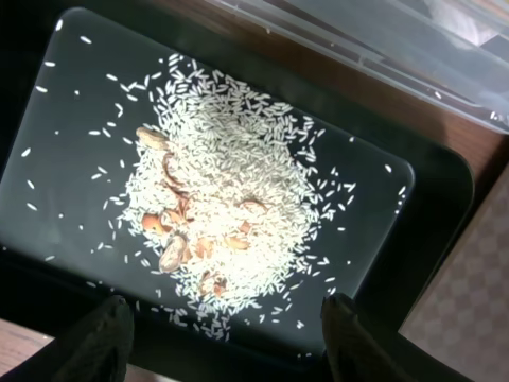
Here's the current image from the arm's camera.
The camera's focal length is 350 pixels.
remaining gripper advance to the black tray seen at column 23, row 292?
The black tray seen at column 23, row 292 is 9.3 centimetres ahead.

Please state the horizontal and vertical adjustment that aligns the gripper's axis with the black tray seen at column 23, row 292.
Move the gripper 12.4 centimetres to the left and 7.8 centimetres down.

